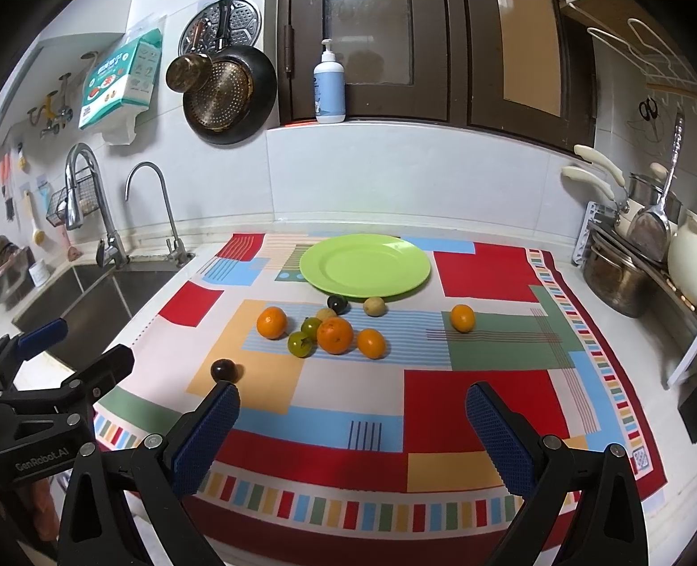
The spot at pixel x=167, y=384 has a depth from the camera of 26.2 cm.
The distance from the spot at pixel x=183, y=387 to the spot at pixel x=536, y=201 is 70.1 cm.
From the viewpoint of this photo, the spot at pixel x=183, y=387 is 26.0 cm away.
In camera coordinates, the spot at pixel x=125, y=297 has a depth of 46.9 cm.
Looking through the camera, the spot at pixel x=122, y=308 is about 43.6 cm away.
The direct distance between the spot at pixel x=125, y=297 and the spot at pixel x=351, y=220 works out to 53.8 cm.
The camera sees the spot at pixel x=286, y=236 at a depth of 57.6 cm.
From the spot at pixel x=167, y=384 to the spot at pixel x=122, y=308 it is 32.3 cm.
